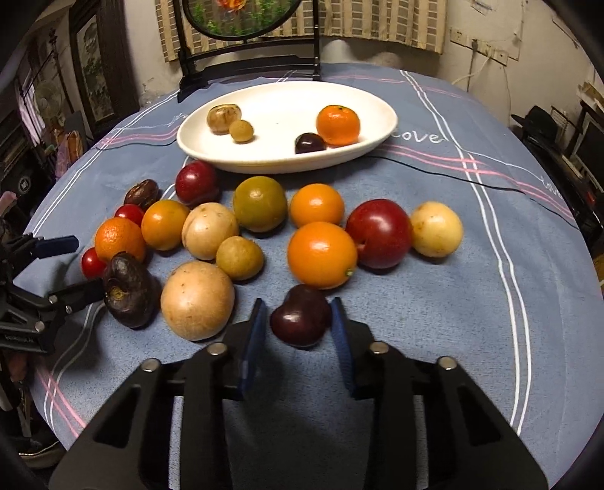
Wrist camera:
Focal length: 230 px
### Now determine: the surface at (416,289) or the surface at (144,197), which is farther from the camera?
the surface at (144,197)

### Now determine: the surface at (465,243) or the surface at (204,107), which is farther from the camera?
the surface at (204,107)

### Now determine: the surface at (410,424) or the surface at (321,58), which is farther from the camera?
the surface at (321,58)

